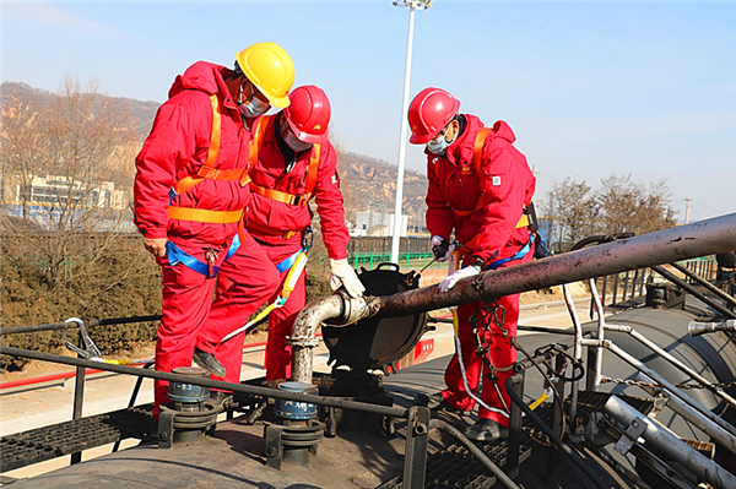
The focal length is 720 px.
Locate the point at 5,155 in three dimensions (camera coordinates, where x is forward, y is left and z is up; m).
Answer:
(16.03, 8.11, 2.00)

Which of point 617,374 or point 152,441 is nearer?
point 152,441

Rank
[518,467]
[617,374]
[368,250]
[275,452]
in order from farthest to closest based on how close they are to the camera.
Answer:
[368,250], [617,374], [518,467], [275,452]

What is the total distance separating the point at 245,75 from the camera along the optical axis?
4402 millimetres

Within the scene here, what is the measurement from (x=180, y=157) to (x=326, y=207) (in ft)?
4.56

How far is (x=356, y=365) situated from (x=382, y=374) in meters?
0.17

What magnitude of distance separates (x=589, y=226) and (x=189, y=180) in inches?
1445

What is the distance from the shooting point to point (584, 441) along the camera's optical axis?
4051 mm

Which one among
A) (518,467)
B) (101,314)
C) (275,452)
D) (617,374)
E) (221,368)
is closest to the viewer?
(275,452)

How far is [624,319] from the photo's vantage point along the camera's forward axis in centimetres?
716

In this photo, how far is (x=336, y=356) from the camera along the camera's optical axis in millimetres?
4387

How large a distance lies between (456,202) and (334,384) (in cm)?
178

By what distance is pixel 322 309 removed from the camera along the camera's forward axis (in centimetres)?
389

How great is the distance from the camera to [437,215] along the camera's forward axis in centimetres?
555

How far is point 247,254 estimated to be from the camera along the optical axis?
16.4ft

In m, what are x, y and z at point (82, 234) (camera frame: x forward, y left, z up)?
(16.22, 6.45, 0.22)

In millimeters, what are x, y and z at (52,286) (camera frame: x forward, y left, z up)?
(15617, 6883, -909)

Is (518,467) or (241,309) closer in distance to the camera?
(518,467)

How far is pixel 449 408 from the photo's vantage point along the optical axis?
4.84 metres

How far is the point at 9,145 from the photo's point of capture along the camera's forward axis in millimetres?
16125

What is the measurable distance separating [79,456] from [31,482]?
0.92m

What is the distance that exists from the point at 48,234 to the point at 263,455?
47.1ft

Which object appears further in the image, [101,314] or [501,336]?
[101,314]
